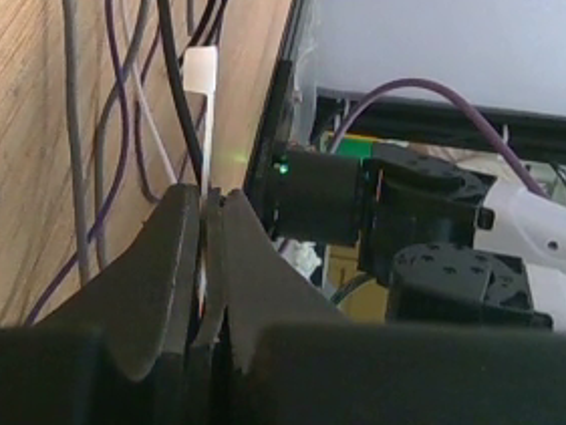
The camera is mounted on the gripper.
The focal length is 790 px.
### Work out how far the point at (x=411, y=31) is from the camera's viewpoint.
A: 803 mm
B: 3425 mm
C: 7074 mm
D: 1658 mm
A

### Depth comparison between the point at (x=262, y=125) and the point at (x=35, y=206): which is farther?
A: the point at (x=262, y=125)
B: the point at (x=35, y=206)
A

### So which is further, the point at (x=301, y=337) or the point at (x=458, y=65)?
A: the point at (x=458, y=65)
B: the point at (x=301, y=337)
A

### Checking: how far is the point at (x=117, y=311) from my camera right now?
A: 86 mm
B: 174 mm
C: 122 mm
A

### At what distance from the camera does the point at (x=367, y=133) appear?
A: 1488 mm
B: 888 mm
B

### What's the length of the vector from the point at (x=458, y=65) to the point at (x=117, y=311)?
A: 786 mm
B: 1389 mm
C: 445 mm
A

